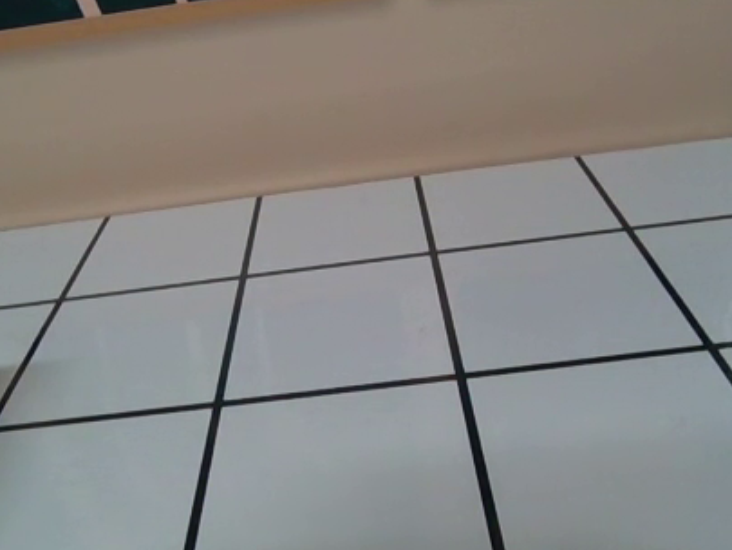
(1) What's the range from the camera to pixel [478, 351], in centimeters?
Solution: 29.8 centimeters.
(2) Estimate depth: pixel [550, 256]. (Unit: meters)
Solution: 0.354 meters.
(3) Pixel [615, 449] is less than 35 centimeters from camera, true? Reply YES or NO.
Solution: YES.
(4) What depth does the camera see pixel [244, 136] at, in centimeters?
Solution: 47.8 centimeters.
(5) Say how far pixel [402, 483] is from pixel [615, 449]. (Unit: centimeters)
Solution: 7.5 centimeters.
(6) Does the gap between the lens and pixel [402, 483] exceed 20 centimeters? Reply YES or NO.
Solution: YES.
